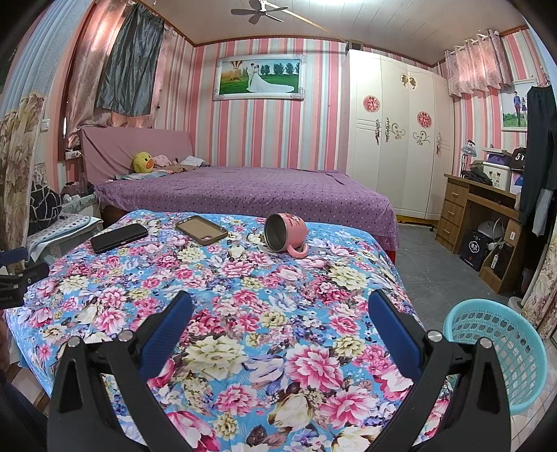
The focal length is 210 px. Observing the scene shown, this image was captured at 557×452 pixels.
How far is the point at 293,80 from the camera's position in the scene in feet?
8.255

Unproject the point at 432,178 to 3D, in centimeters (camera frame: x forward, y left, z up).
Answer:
(218.5, -196.9, 64.4)

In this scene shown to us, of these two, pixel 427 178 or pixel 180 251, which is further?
pixel 427 178

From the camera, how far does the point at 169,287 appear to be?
0.295 metres

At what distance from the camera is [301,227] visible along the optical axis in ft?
1.412

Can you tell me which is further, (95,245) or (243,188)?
(243,188)

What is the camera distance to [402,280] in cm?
121.7

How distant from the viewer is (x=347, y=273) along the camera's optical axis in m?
0.347

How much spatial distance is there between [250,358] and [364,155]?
8.118 feet

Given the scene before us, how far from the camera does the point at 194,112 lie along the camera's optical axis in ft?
9.106

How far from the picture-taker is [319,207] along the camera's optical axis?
3.551ft

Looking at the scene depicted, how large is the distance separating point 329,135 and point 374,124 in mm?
773

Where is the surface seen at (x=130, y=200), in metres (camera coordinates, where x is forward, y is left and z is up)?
(1.185, 1.001, 0.190)

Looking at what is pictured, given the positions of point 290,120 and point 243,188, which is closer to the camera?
point 243,188

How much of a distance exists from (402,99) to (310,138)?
1.406 metres

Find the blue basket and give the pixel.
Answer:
(501, 348)

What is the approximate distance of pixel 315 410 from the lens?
5.48 inches

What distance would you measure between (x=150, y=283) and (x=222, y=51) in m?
3.597
